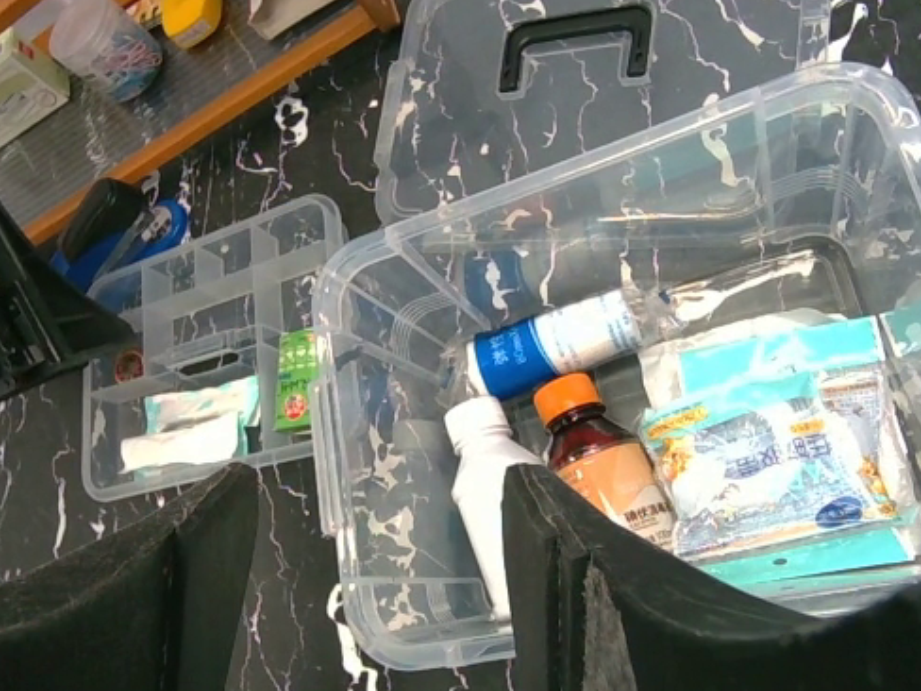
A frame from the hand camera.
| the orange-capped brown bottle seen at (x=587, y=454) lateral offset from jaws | 8.2 centimeters to the right |
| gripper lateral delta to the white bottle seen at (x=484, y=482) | 3.9 centimeters to the right |
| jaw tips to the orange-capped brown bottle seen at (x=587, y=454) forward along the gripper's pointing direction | 9.9 centimeters |
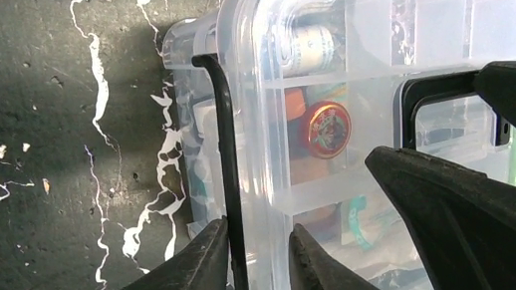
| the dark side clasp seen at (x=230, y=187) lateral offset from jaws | 0.9 centimeters to the left |
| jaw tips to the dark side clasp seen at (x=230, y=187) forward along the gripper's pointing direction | 0.7 centimeters |
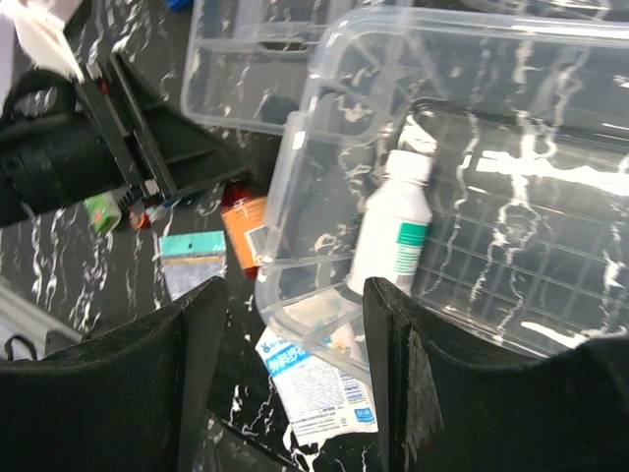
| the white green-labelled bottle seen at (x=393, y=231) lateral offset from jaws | 6.0 centimeters to the right |
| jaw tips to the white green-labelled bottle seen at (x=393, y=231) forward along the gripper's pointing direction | 8.0 centimeters |
